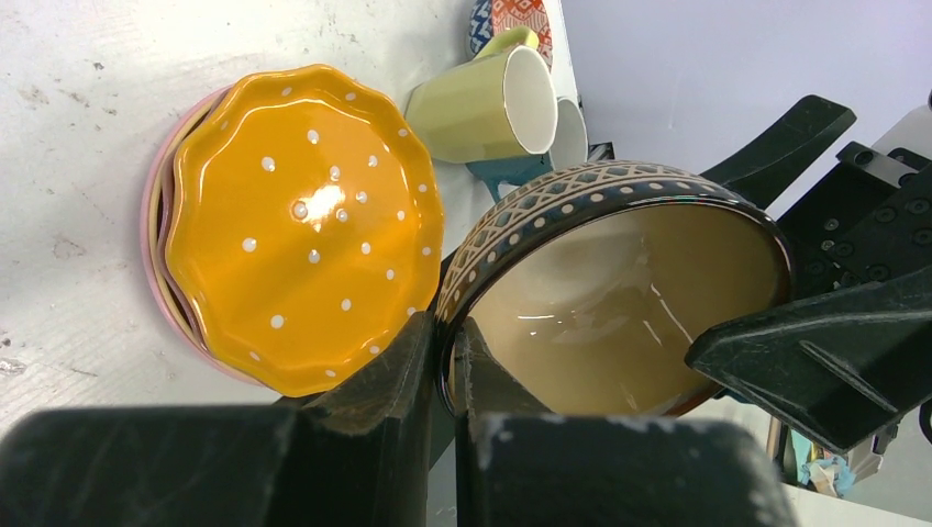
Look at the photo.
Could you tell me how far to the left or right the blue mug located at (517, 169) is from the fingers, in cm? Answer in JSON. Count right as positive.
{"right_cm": 5.2}
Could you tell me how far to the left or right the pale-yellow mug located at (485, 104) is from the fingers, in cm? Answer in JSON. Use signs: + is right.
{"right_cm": 1.8}
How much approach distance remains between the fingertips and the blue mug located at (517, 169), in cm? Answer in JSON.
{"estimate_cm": 27.2}
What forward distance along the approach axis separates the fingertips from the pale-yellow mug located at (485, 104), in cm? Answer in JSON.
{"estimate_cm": 23.2}
